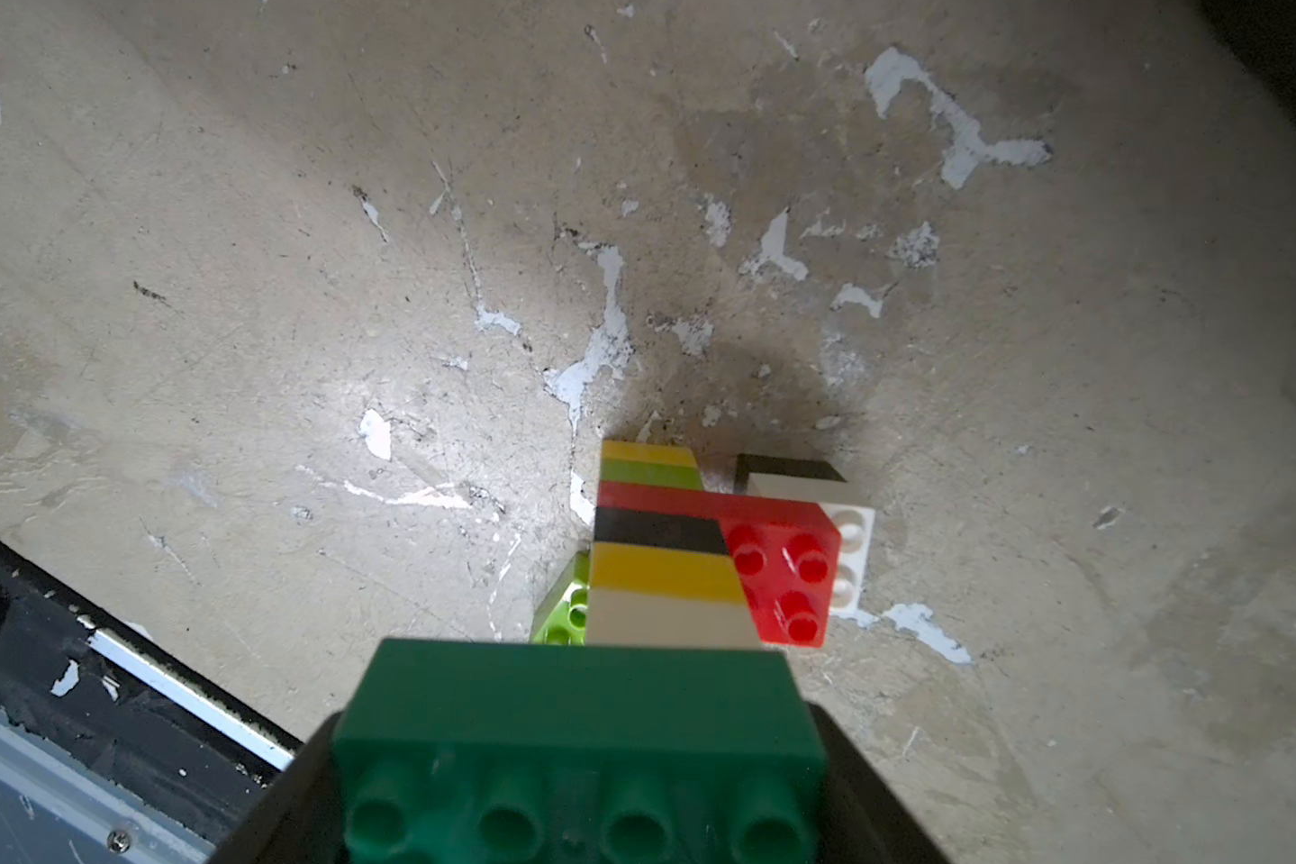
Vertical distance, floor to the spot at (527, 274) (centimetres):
0.0
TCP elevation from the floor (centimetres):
12.6
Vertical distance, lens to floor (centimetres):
20.7
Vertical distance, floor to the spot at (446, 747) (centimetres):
14.2
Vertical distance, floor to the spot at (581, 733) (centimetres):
14.0
